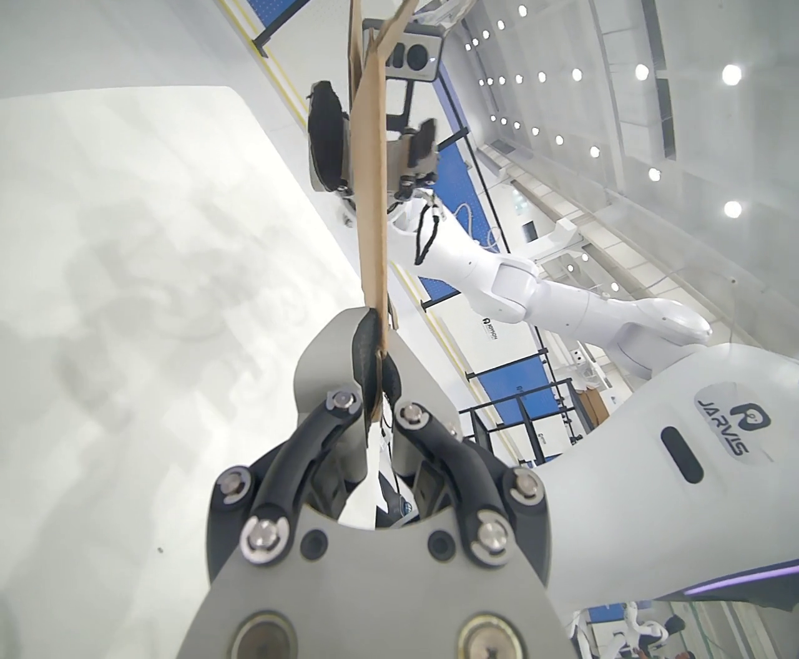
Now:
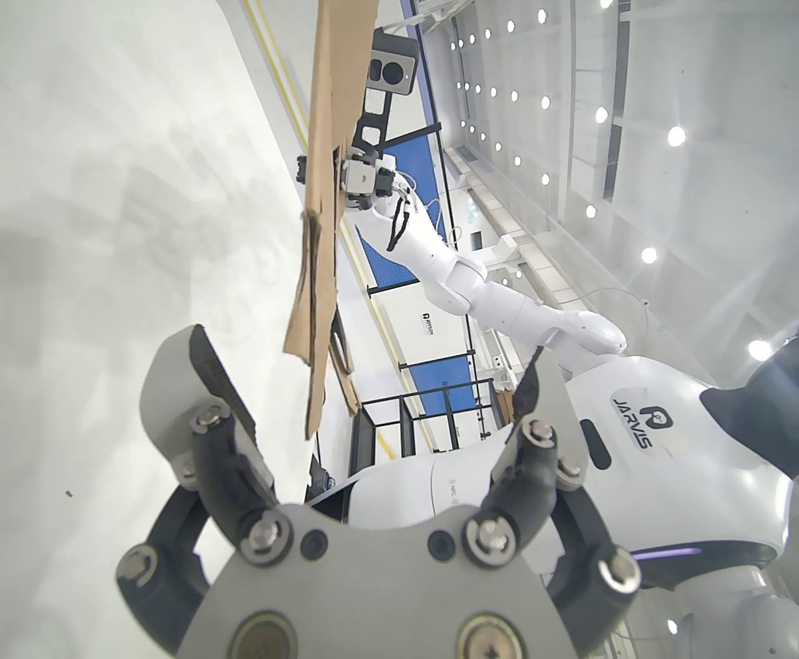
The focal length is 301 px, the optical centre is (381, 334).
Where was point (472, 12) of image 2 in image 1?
[481, 9]
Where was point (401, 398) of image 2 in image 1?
[472, 410]
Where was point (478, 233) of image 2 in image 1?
[530, 223]
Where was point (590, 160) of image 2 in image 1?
[640, 121]
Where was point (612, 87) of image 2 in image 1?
[647, 41]
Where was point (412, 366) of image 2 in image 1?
[481, 374]
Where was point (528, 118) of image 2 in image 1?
[562, 95]
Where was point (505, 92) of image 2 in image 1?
[531, 75]
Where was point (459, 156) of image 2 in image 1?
[495, 151]
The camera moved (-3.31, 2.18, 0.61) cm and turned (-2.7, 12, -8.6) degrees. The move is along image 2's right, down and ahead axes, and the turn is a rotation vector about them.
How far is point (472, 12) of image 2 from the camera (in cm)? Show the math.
In image 1: (481, 9)
Lens distortion: too large to triangulate
Depth by eye ≈ 468.0 cm
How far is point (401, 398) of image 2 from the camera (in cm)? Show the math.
In image 1: (472, 410)
Lens distortion: small
Corrected for the turn = (472, 410) rotated by (2.7, -12, 8.6) degrees = (395, 400)
Disparity in x = 395 − 401 = -6 px, too small to triangulate
Depth by eye ≈ 224.3 cm
